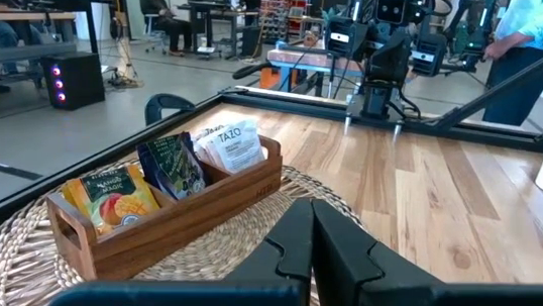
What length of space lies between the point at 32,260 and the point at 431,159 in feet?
1.797

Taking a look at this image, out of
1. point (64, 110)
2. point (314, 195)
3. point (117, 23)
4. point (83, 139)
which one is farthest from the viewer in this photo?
point (117, 23)

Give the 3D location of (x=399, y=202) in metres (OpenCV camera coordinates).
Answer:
(0.164, 0.064, 0.412)

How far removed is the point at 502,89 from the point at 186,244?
711mm

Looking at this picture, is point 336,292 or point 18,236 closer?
point 336,292

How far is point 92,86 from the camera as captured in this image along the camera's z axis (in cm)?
341.9

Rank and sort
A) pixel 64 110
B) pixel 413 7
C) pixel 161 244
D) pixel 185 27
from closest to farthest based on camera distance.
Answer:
pixel 161 244
pixel 413 7
pixel 64 110
pixel 185 27

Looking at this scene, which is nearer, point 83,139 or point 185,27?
point 83,139

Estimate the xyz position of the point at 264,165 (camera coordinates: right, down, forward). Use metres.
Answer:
(-0.008, 0.015, 0.406)

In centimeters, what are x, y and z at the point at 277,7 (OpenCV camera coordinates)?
(7.0, -171.5, 388.8)

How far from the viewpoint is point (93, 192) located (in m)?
0.293

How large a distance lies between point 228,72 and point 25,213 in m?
3.838

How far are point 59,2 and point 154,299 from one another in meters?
4.074

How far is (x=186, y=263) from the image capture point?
29.8cm

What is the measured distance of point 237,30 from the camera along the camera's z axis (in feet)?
14.064

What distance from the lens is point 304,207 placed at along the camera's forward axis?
9.7cm

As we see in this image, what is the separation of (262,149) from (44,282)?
274 mm

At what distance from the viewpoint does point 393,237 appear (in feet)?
1.140

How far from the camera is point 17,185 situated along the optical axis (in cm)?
194.4

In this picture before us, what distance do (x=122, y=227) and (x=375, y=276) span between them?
262 millimetres

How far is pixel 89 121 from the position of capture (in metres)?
2.900

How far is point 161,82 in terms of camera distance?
140.21 inches
